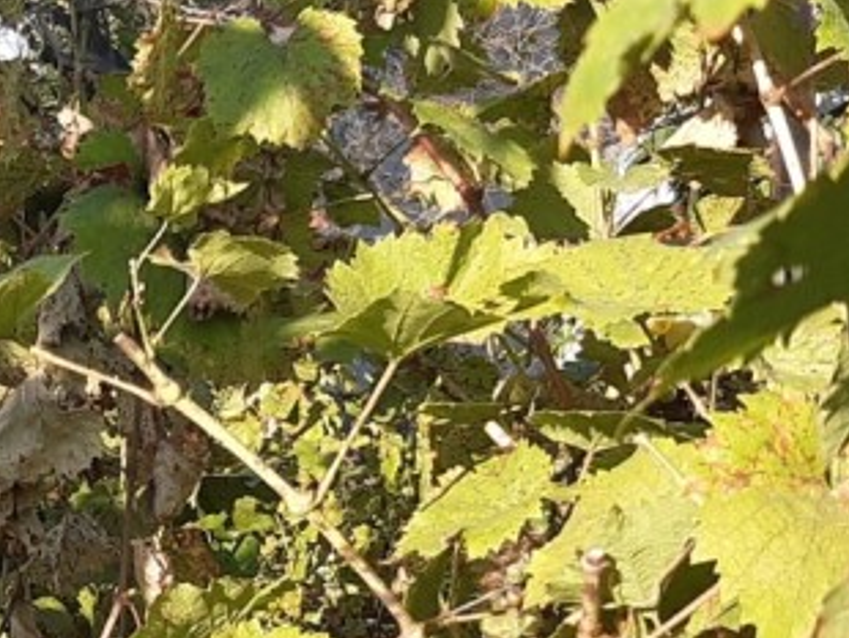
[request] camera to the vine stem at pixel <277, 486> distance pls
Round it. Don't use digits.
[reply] one hundred ninety-three centimetres
